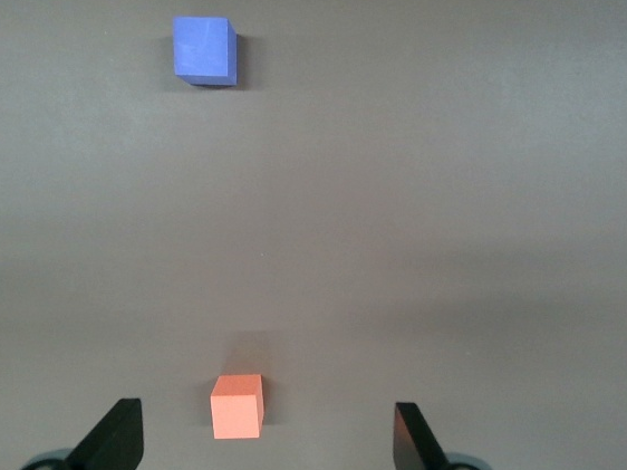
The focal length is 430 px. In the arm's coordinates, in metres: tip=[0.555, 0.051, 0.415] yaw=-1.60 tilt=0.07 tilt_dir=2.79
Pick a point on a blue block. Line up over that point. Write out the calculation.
Blue block: pixel (204, 39)
Spot straight below the gripper: (296, 239)
Gap right in the image ~ -0.095 m
Gap up in the image ~ 0.232 m
Image right, in the arm's axes = (cos(yaw), sin(yaw)) = (cos(-1.60), sin(-1.60)) = (-0.029, -1.000)
Image up, in the arm's axes = (-sin(yaw), cos(yaw)) = (1.000, -0.029)
Move = gap right * image right + gap up * image up = -0.095 * (-0.029, -1.000) + 0.232 * (1.000, -0.029) = (0.235, 0.088) m
New position = tip + move = (0.555, 0.051) + (0.235, 0.088) = (0.790, 0.139) m
Length of the move = sqrt(0.235**2 + 0.088**2) = 0.251 m
Lined up already (within 0.02 m)? 0.251 >= 0.02, so no
